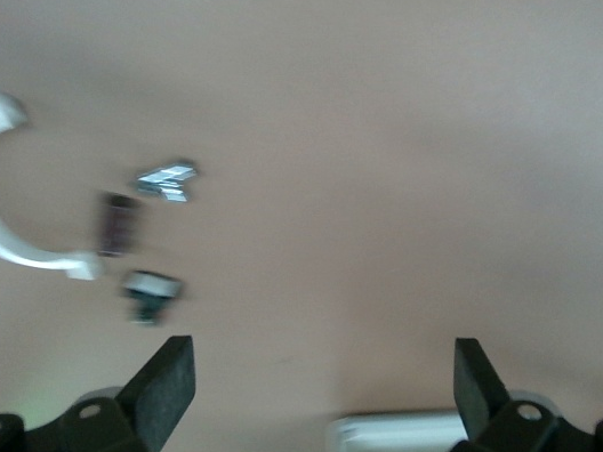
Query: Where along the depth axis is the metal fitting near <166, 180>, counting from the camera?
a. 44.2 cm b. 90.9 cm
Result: a
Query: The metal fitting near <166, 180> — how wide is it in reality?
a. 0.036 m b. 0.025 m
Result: a
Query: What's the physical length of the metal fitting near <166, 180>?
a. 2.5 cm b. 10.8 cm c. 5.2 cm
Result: c
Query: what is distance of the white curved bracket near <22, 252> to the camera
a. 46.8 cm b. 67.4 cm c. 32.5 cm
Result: a
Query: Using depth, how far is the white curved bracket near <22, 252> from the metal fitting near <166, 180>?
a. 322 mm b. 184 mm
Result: b
